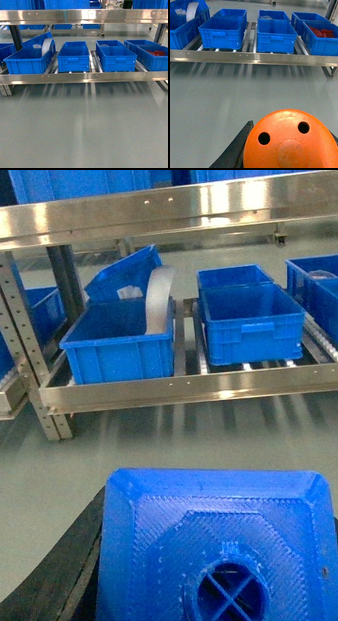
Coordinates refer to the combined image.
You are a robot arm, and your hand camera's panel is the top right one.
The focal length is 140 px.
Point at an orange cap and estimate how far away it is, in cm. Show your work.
Pixel: (292, 140)
Endpoints: (247, 138), (333, 138)
Apparent size = 333 - 247 = 86 px
True size ~ 4.4 cm
Depth = focal length * true size / apparent size = 140 * 4.4 / 86 = 7.2 cm
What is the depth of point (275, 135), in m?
0.068
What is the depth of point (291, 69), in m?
1.613
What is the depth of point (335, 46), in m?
1.195
